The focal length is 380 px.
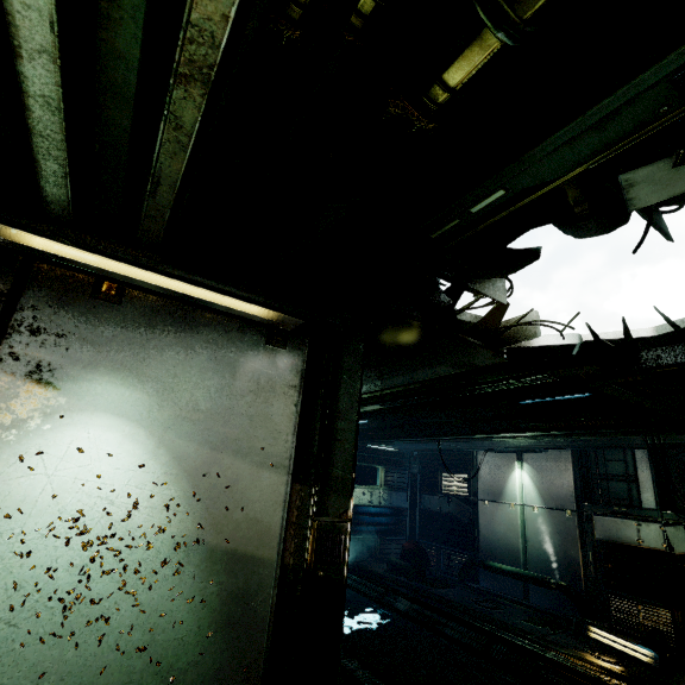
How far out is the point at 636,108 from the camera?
144 centimetres

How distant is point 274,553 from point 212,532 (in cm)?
40

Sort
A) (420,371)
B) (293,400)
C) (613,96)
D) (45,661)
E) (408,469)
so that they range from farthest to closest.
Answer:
(408,469)
(420,371)
(293,400)
(45,661)
(613,96)

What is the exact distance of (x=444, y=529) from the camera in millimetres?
14233

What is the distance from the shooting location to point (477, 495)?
44.1 ft

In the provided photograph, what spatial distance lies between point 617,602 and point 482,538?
4084 mm

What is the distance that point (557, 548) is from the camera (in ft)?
35.5

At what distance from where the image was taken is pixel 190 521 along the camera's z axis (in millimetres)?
2023

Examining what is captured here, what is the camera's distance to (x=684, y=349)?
3.80m

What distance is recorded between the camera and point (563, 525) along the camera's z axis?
10.9 meters

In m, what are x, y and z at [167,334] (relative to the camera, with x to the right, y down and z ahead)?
(-1.01, -0.04, 2.19)

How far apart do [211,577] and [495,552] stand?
1308 centimetres

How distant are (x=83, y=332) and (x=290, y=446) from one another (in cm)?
132

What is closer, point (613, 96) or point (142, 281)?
point (613, 96)

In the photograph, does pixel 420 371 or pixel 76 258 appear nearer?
pixel 76 258

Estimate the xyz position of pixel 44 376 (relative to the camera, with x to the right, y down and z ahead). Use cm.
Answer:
(-144, 17, 184)

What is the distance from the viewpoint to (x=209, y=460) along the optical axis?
2.15 m

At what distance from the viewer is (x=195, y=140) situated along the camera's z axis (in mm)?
1211

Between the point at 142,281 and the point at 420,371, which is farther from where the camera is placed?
the point at 420,371

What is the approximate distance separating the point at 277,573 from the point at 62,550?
109cm

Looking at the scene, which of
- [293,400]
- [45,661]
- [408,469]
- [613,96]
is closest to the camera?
[613,96]

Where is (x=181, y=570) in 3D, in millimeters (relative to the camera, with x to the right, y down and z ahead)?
(-834, 1183, 1946)

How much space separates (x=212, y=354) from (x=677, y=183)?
8.19 feet
